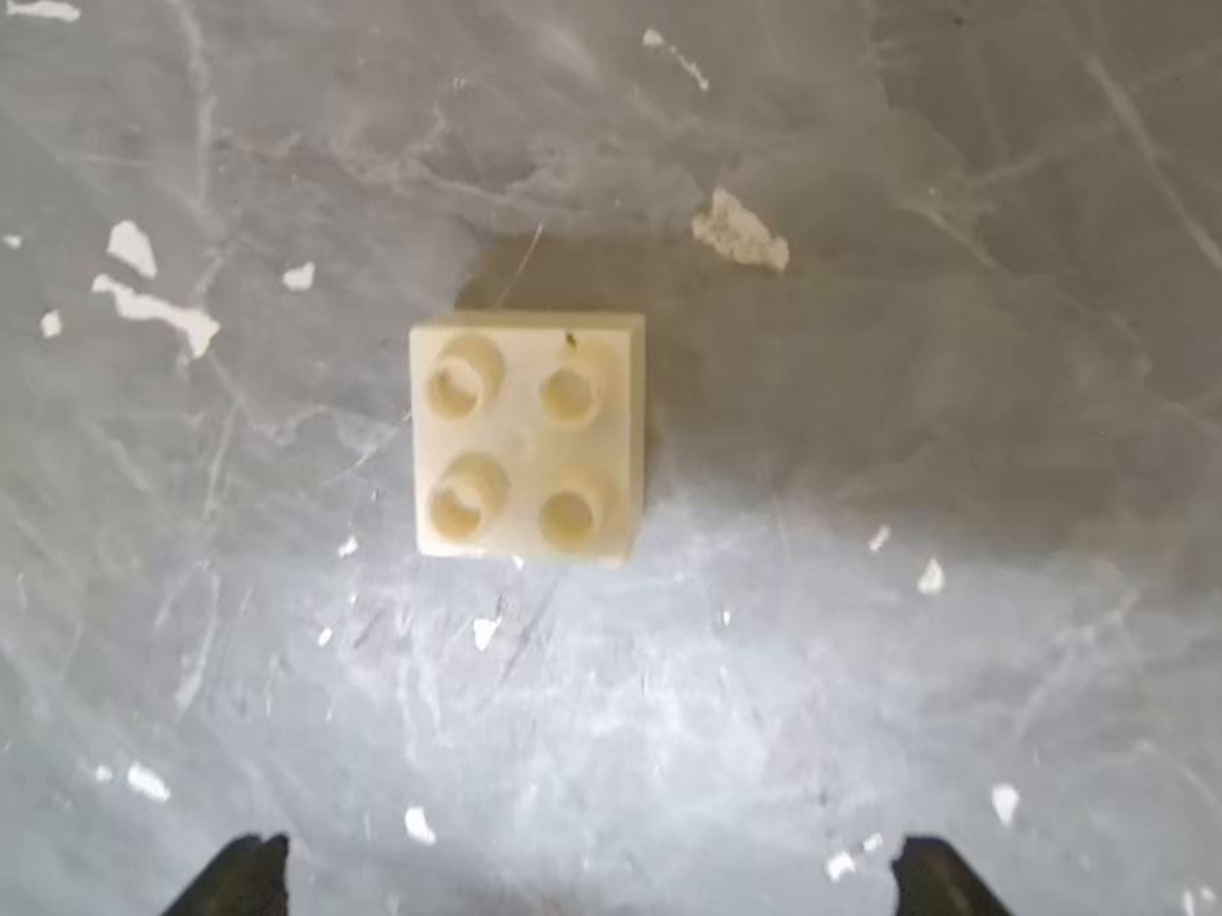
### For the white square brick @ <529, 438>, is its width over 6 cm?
No.

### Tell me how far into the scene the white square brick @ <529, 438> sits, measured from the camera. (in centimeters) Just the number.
12.9

